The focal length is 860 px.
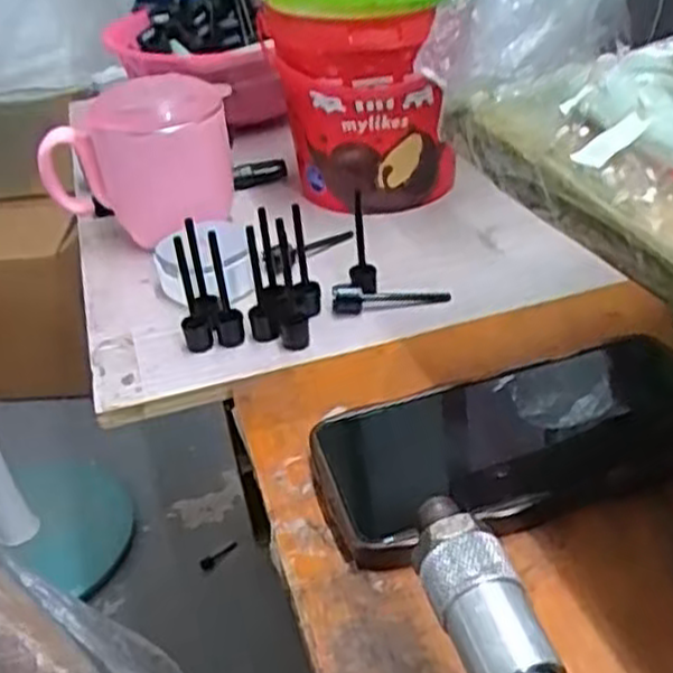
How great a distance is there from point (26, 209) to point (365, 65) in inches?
41.84

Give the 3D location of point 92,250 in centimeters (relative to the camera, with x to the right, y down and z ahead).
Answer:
(-15.6, -5.5, 55.6)

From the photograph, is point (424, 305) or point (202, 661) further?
point (202, 661)

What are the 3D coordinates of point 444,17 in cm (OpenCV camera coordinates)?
(5.8, -17.3, 46.2)

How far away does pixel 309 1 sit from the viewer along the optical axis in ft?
1.621

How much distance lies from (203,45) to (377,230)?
21.7 cm

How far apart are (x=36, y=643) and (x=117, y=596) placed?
1.977ft

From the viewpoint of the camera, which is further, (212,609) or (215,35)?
(212,609)

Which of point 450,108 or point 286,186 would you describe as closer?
point 450,108

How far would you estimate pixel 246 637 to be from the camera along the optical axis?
111.3cm

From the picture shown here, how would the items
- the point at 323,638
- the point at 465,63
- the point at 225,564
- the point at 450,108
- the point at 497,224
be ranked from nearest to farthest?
the point at 323,638
the point at 450,108
the point at 465,63
the point at 497,224
the point at 225,564

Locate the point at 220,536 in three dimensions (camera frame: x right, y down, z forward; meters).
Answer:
(-0.170, 0.293, 1.282)

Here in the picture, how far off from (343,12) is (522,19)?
0.329 feet

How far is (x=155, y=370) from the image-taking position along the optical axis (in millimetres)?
441

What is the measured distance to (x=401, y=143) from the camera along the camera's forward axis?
523 millimetres

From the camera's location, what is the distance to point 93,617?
2.626 feet

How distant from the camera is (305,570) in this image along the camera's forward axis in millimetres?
323

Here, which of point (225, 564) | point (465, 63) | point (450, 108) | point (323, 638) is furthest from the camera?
point (225, 564)

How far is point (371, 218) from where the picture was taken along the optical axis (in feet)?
1.813

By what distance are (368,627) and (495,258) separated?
10.45 inches

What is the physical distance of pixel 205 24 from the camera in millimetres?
655

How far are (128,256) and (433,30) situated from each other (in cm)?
22.6

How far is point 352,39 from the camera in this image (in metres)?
0.477
